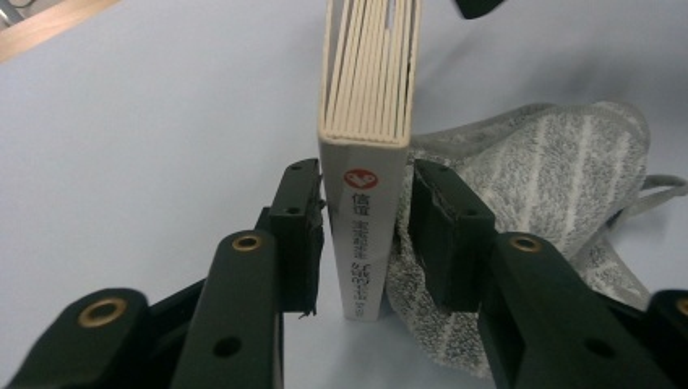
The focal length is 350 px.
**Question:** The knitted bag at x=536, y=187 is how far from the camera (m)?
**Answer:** Roughly 0.125 m.

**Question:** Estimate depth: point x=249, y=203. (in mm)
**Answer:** Roughly 206 mm.

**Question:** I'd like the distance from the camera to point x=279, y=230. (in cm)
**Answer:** Roughly 8.0 cm.

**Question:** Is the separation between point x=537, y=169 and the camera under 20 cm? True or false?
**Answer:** True.

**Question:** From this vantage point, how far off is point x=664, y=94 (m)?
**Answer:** Roughly 0.242 m.

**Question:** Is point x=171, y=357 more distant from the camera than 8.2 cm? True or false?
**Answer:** False.

